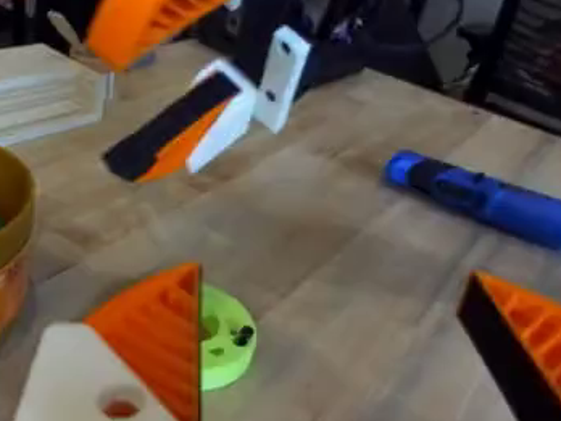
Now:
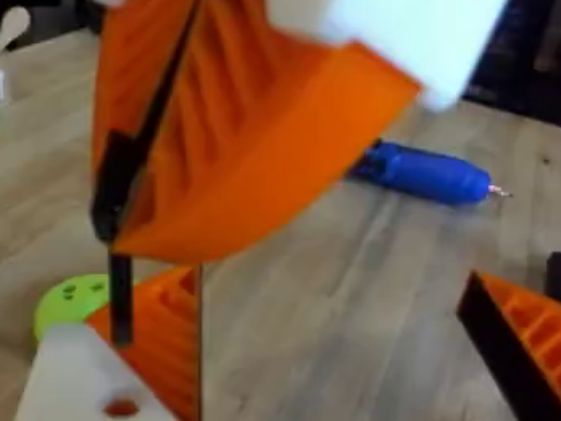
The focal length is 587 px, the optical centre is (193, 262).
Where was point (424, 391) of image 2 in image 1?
out of view
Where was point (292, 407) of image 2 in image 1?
out of view
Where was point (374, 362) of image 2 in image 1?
[454, 397]
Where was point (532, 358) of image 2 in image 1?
on the gripper
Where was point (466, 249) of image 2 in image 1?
out of view
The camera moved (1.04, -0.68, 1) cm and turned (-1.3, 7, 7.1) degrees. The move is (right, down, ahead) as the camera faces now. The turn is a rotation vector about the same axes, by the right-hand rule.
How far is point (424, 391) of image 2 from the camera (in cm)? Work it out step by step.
In image 1: out of view, so can't triangulate
Estimated depth ≈ 39.2 cm
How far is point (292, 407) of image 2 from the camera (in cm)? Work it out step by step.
In image 1: out of view, so can't triangulate
Estimated depth ≈ 36.8 cm
